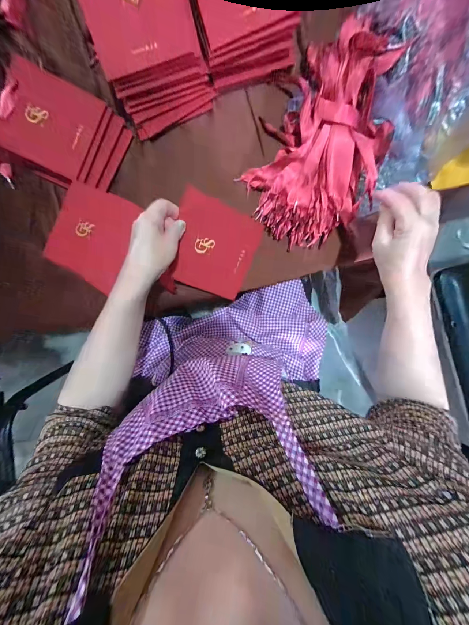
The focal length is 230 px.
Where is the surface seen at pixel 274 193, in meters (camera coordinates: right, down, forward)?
(0.068, -0.202, 0.384)

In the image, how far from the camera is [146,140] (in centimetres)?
40.3

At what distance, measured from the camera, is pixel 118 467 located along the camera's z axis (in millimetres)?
200

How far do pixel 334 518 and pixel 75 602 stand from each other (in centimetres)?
17.6

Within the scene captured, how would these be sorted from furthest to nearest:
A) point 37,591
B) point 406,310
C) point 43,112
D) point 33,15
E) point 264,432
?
point 33,15, point 43,112, point 406,310, point 264,432, point 37,591

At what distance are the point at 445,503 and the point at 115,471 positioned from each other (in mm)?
260

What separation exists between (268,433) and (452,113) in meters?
0.531

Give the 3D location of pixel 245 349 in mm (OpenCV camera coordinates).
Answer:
(19, 66, 398)

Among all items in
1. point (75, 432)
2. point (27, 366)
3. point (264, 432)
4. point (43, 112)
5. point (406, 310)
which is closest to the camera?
point (264, 432)

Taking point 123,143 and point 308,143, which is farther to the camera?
point 123,143

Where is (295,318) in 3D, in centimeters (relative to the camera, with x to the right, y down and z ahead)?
(12.5, 1.3, 47.1)

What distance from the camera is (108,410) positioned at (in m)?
0.309

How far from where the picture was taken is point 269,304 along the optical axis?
47.4 centimetres

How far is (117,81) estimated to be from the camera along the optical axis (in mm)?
340

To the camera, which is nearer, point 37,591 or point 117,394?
point 37,591

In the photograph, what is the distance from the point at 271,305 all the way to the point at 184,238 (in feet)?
0.727

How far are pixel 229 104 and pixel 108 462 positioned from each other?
55.1 cm

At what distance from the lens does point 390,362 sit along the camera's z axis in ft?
1.133

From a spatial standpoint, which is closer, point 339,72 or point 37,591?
point 37,591

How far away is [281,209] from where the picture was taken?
0.367 m

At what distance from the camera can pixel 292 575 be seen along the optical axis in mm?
128

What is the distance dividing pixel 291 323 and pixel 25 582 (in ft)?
1.441

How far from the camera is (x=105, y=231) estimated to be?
1.289 feet
